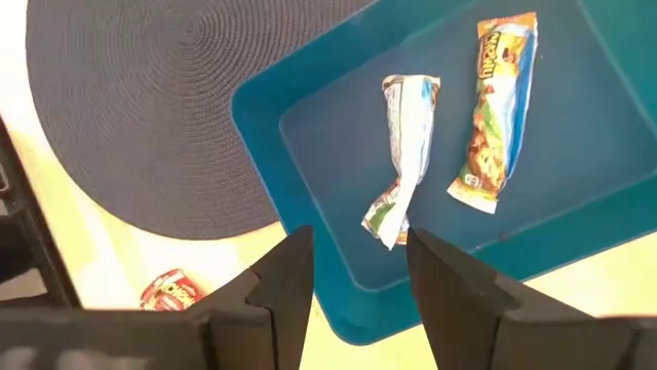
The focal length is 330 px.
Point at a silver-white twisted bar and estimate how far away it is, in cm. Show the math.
Location: (403, 154)
Edge pixels: (387, 248), (412, 75)
Span in pixels = √((412 − 387)² + (248 − 75)²) = 175 px
Actual span ≈ 12.6 cm
Depth = focal length × actual span / span in pixels = 330 × 12.6 / 175 = 23.8 cm
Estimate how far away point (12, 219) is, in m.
0.352
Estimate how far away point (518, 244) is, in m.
0.224
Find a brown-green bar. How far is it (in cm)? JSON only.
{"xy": [497, 108], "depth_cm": 21.4}
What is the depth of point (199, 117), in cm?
30.2
